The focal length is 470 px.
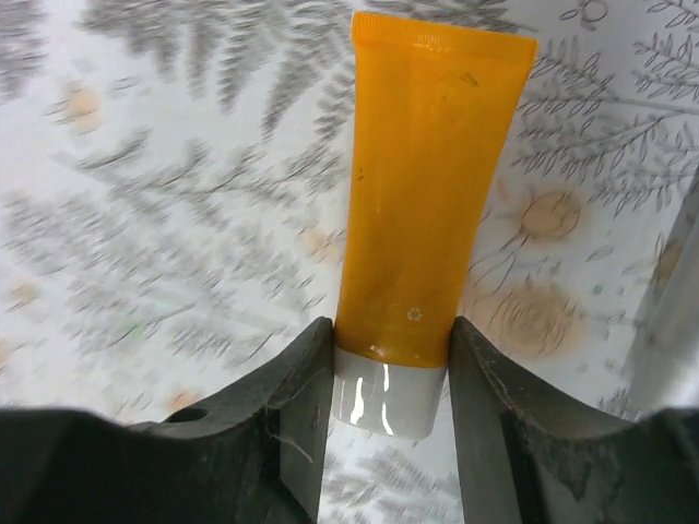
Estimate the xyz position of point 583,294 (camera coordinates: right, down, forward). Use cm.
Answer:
(8.3, 1.1, 16.0)

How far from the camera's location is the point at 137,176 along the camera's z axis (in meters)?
0.20

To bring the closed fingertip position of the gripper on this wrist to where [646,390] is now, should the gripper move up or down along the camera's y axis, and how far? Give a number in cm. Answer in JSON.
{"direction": "down", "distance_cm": 2.2}

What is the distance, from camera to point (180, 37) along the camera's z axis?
177 millimetres

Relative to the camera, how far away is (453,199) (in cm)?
11.9

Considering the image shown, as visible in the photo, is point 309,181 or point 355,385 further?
point 309,181

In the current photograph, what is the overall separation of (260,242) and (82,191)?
0.261 ft

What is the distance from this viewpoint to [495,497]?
0.233 feet

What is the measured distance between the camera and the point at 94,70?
0.621 ft

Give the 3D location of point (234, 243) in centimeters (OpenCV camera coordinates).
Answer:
(-4.5, -0.7, 19.1)

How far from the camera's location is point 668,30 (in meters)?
0.13

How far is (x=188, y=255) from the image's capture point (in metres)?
0.20

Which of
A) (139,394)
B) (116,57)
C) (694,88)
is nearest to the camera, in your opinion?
(694,88)

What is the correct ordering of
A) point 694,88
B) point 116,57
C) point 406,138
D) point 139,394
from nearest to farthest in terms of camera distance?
1. point 406,138
2. point 694,88
3. point 116,57
4. point 139,394

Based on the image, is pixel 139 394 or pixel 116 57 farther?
pixel 139 394

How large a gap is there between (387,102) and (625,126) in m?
0.09

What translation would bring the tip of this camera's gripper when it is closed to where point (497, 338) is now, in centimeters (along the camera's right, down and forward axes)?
(4.2, 0.9, 2.4)

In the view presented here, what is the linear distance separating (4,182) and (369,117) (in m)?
0.18

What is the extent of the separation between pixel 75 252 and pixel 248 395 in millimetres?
164

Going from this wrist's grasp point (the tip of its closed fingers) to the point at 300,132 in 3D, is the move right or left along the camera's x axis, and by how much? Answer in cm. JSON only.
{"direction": "left", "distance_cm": 3.1}

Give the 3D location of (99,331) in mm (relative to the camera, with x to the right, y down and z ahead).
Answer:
(-111, 31, 220)

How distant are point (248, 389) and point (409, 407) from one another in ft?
0.22

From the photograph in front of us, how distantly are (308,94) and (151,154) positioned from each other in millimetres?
69

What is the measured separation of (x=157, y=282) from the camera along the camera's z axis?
20.6 cm

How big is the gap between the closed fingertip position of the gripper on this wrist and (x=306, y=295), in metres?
0.05

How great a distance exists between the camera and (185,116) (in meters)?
0.18
